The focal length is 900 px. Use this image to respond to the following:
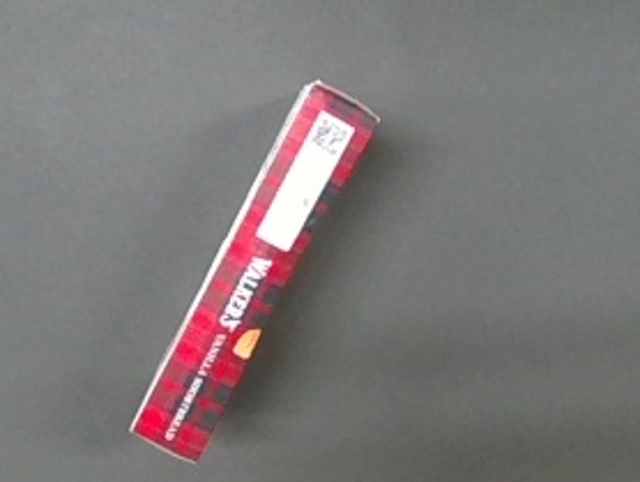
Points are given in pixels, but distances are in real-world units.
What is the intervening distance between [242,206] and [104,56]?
0.414ft

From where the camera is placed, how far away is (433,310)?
56.1cm

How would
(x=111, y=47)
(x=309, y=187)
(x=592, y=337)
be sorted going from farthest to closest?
(x=592, y=337) → (x=111, y=47) → (x=309, y=187)

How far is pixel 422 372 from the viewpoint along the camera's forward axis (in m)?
0.56

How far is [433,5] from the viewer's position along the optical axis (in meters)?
0.54

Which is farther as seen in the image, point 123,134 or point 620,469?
point 620,469

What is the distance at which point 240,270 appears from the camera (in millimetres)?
474

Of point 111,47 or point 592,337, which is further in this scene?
point 592,337

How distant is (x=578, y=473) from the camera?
580 mm

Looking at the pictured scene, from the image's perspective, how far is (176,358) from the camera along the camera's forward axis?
48.3 cm

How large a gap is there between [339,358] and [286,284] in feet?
0.24

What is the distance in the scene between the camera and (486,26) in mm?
543

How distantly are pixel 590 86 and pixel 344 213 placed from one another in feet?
0.55

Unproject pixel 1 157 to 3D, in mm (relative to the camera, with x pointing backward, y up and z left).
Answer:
(-534, 50, 193)

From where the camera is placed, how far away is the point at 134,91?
21.03 inches

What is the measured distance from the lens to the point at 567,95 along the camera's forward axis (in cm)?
55.0

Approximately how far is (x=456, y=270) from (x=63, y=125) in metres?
0.26

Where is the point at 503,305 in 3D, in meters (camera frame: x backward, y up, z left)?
(-0.563, -0.041, -0.114)

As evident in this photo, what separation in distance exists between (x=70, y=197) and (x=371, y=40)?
8.05 inches

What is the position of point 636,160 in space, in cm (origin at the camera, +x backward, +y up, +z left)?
(-55.7, 4.9, -19.3)

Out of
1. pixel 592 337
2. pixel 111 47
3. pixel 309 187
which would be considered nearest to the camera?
pixel 309 187

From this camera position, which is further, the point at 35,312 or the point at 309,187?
the point at 35,312

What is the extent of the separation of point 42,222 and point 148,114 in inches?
3.65
